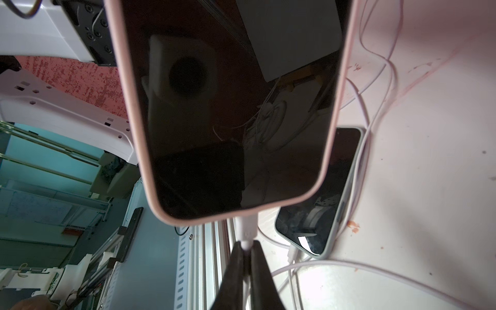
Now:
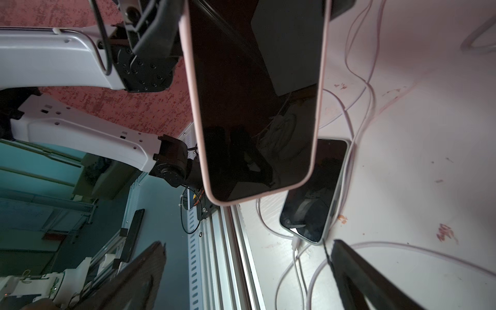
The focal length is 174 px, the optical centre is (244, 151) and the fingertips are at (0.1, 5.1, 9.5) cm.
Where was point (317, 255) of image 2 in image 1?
[319, 272]
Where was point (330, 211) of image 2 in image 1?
[337, 215]
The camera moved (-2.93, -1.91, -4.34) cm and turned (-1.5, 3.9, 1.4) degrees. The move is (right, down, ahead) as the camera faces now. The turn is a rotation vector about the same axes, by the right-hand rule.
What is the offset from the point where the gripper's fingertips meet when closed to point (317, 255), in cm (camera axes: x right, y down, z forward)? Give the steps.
Same point in image 1: (319, 272)
Lens distortion: small
Without the rotation = (319, 272) rotated by (1.5, -3.9, -1.4) degrees = (307, 261)
Disparity in x = 307 − 317 = -10 px
Pixels from centre = 307 − 244 = 63 px
Depth = (focal length × move right − pixels from centre × move ahead) ÷ disparity = (174 × (-2.93) − 63 × (-4.34)) ÷ (-10) = (-509.82 − (-273.42)) ÷ (-10) = -236.4 ÷ (-10) = 23.6 cm
Right of the camera ≈ 9.9 cm
Down from the camera ≈ 13.1 cm
From the fingertips = (right, down, depth) − fingertips = (9.9, 13.1, 23.6) − (0.1, 5.1, 9.5) = (9.8, 8.0, 14.1) cm
If I closed now, would that point be between the fingertips? no
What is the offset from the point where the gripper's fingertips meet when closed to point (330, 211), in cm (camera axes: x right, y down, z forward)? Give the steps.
Same point in image 1: (337, 215)
Lens distortion: small
Without the rotation = (337, 215) rotated by (1.5, -3.9, -1.4) degrees = (323, 206)
Disparity in x = 323 − 330 = -7 px, too small to triangulate
Estimated depth ≈ 23.4 cm
Right of the camera ≈ 11.5 cm
Down from the camera ≈ 7.5 cm
From the fingertips = (right, down, depth) − fingertips = (11.5, 7.5, 23.4) − (0.1, 5.1, 9.5) = (11.4, 2.4, 13.9) cm
If I closed now, would that point be between the fingertips? no
